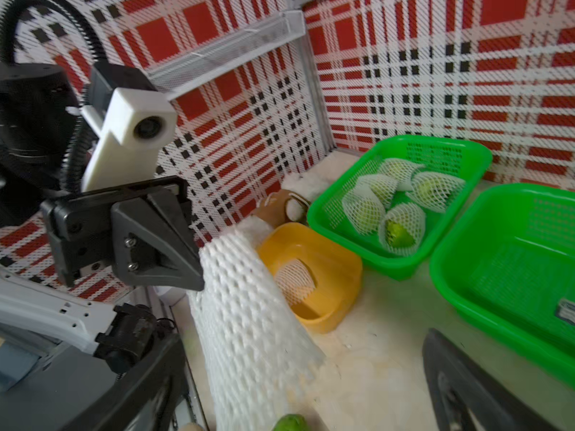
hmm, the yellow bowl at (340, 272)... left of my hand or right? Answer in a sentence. The yellow bowl at (340, 272) lies to the gripper's right.
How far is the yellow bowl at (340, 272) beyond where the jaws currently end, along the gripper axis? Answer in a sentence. The fingertips would draw even with the yellow bowl at (340, 272) after a forward move of 345 millimeters.
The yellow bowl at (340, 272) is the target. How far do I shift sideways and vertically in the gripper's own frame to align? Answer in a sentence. To line the gripper up with the yellow bowl at (340, 272) in its own frame, it should move 85 millimeters to the right and 250 millimeters down.
